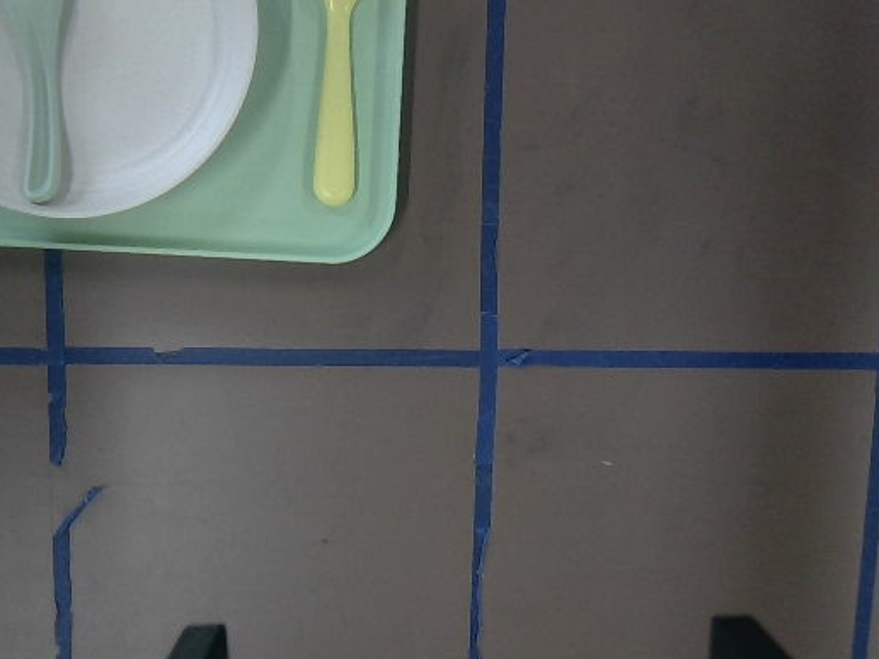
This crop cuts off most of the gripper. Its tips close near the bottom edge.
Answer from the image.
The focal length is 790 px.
The plate at 181,65 sits on which side of the fingers, left or right?
Answer:
Left
What forward advance puts the fingertips level with the plate at 181,65?
Answer:
28.8 cm
